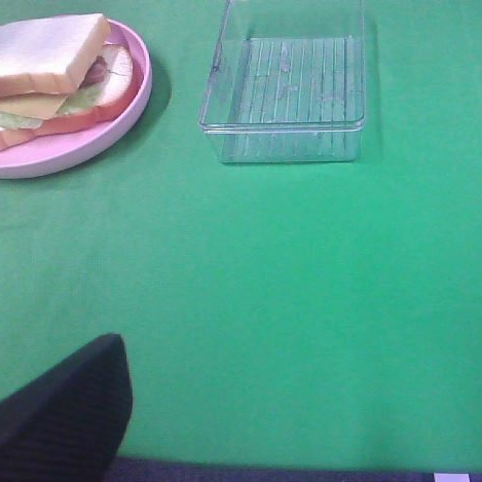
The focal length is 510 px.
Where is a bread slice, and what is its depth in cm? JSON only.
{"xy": [101, 102], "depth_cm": 46.0}
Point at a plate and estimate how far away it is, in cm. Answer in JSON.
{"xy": [45, 154], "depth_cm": 45.3}
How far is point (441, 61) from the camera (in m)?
0.501
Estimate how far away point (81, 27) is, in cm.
47.6
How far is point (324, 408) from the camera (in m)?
0.321
